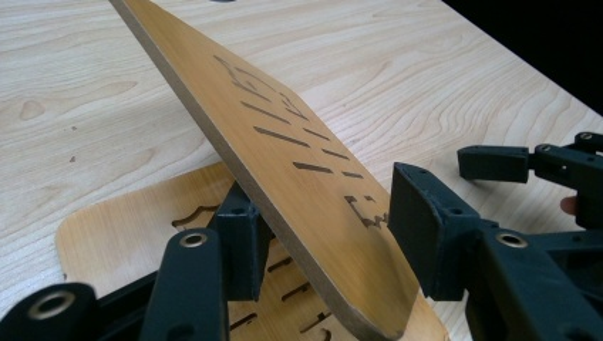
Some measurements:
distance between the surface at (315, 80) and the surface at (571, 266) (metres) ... 0.189
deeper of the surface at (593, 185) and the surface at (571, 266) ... surface at (593, 185)
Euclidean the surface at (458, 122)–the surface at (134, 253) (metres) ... 0.246
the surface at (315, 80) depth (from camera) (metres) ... 0.240
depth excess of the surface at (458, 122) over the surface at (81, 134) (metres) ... 0.078
